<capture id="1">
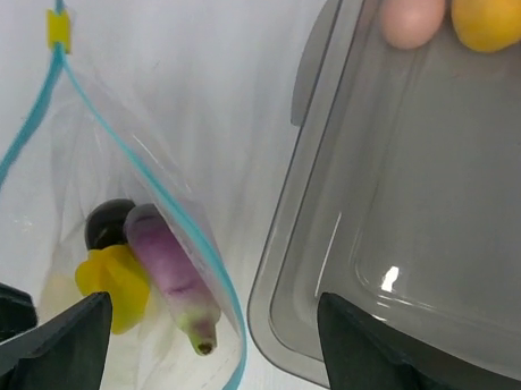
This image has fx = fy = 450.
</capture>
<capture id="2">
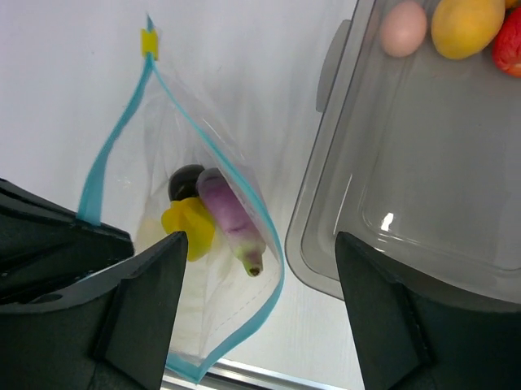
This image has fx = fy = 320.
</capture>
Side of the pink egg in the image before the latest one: right.
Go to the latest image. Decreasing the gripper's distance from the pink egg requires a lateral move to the right.
